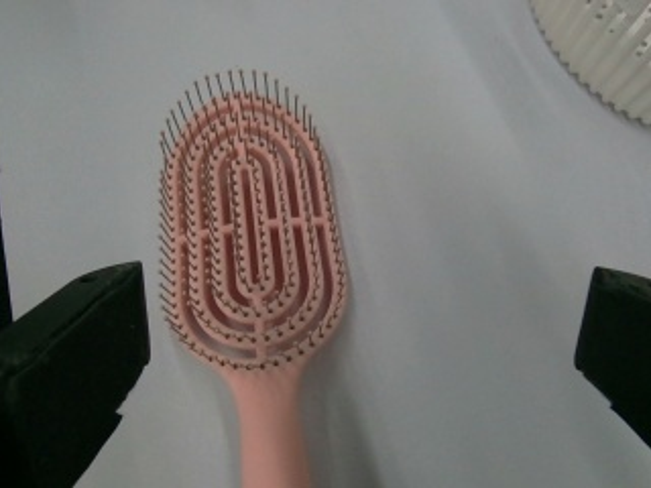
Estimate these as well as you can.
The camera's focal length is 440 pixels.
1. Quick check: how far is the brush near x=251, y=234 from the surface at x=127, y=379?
About 0.11 metres.
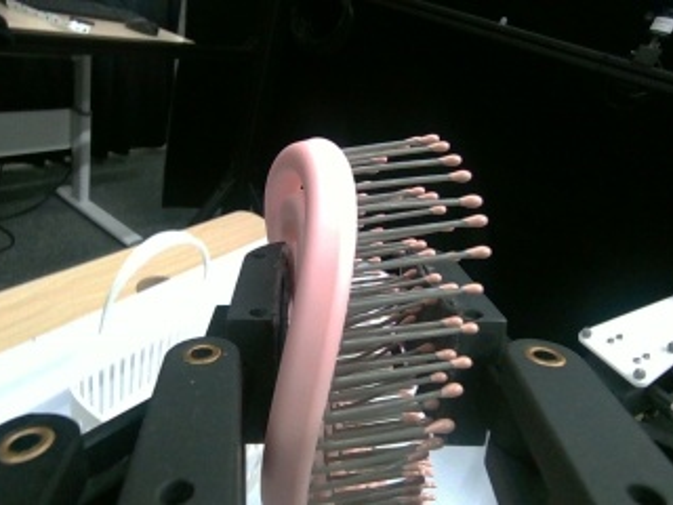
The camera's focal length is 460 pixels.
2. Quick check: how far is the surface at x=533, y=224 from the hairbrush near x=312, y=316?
About 1.33 metres.
